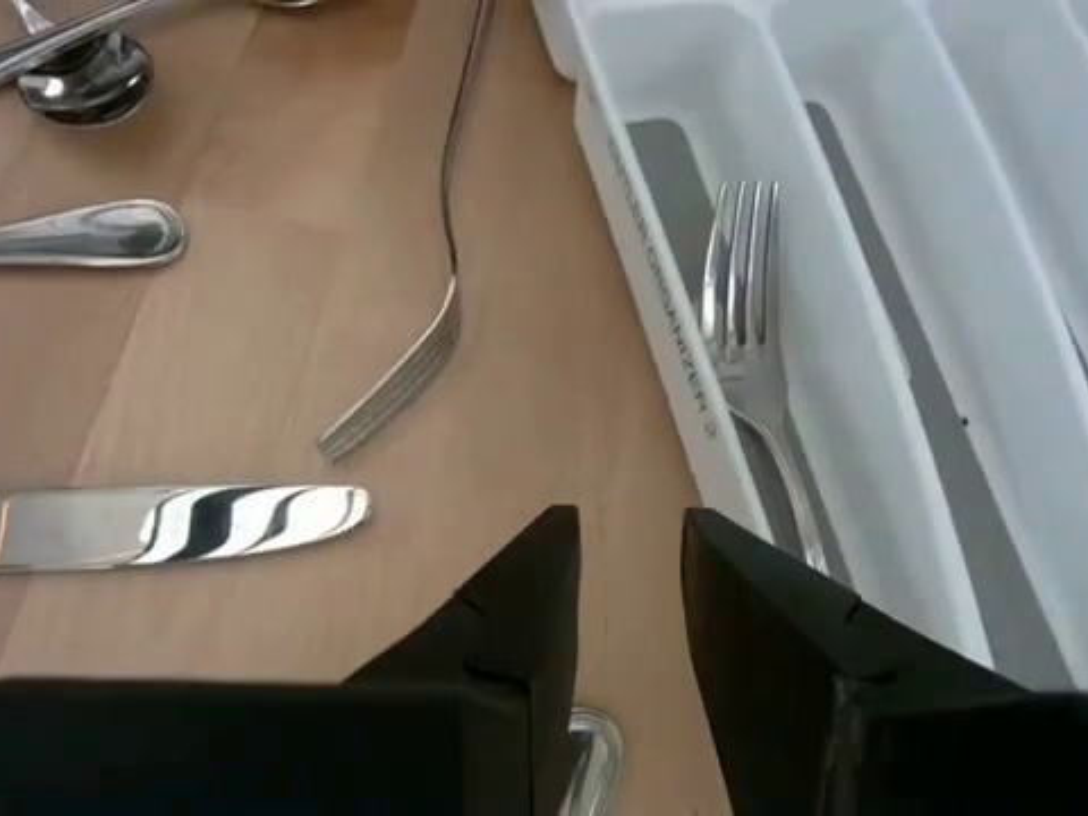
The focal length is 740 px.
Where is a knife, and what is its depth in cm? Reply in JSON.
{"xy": [39, 531], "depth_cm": 18.0}
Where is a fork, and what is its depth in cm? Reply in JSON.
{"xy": [744, 245], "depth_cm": 21.8}
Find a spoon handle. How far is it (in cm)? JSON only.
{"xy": [123, 234], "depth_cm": 20.7}
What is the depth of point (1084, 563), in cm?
21.6
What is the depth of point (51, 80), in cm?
21.5
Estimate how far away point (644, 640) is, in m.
0.204
